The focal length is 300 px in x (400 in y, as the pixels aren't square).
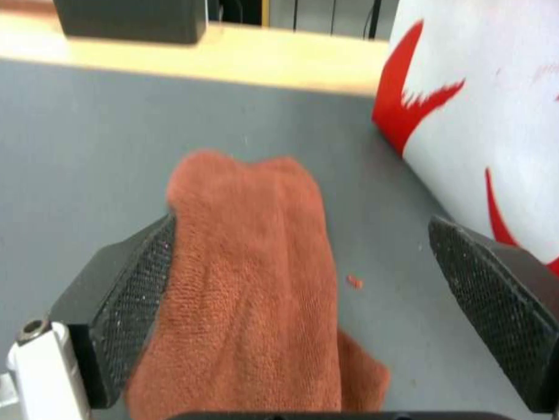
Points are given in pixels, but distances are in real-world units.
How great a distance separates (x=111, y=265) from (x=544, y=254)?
0.731 ft

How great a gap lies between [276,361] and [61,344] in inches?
3.81

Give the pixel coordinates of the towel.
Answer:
[253,263]

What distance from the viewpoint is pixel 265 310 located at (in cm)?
15.7

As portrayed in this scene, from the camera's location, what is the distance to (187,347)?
0.479 ft

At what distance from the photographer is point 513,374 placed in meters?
0.081

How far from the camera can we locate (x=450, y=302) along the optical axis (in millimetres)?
195

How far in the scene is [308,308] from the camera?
0.530 ft

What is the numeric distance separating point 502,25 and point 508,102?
0.123 ft

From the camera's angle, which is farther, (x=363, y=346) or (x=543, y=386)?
(x=363, y=346)

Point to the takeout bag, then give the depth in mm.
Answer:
[491, 110], 202 mm

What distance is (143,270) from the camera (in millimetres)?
92

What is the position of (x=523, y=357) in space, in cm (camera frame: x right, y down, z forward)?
(6.3, 2.9, 7.8)

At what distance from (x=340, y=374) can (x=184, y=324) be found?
8.3 cm

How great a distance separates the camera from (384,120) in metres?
0.313

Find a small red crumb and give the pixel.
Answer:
(354, 281)

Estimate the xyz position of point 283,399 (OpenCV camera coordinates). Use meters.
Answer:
(0.001, 0.064, 0.135)

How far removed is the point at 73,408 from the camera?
6.0cm

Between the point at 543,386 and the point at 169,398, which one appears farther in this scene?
the point at 169,398

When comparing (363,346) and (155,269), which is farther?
(363,346)
